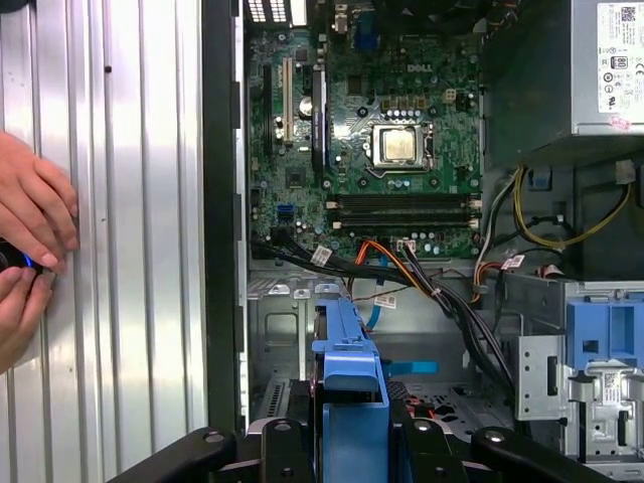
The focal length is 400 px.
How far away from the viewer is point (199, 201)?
17.18 inches

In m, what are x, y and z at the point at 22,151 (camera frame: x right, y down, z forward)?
(-0.317, -0.102, 0.420)

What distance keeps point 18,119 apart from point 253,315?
1.115 feet

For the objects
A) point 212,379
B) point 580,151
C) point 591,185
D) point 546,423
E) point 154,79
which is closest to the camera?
point 212,379

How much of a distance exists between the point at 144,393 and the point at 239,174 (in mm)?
309

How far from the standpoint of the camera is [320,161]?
370 millimetres

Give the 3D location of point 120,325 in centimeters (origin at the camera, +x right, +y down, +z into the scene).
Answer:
(-22.4, 8.7, 44.3)

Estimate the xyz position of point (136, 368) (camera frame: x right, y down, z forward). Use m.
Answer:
(-0.206, 0.136, 0.443)

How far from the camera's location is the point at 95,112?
44.0 cm

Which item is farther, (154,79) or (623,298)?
(154,79)

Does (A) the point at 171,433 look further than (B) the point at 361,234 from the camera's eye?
Yes

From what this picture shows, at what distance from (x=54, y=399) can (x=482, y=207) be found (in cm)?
52.2

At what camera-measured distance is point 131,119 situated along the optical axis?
0.442m

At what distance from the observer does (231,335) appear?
26.7cm

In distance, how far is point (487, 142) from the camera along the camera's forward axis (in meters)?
0.429

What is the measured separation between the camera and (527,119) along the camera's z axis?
34.3cm

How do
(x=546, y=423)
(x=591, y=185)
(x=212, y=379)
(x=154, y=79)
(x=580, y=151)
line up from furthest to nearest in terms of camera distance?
(x=154, y=79)
(x=591, y=185)
(x=580, y=151)
(x=546, y=423)
(x=212, y=379)

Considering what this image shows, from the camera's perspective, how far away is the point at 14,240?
0.391 meters

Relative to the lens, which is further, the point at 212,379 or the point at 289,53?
the point at 289,53

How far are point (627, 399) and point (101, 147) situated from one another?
0.539m

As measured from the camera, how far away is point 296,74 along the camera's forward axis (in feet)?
1.368

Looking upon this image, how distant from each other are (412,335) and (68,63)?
19.20 inches

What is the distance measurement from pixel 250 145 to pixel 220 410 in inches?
10.40
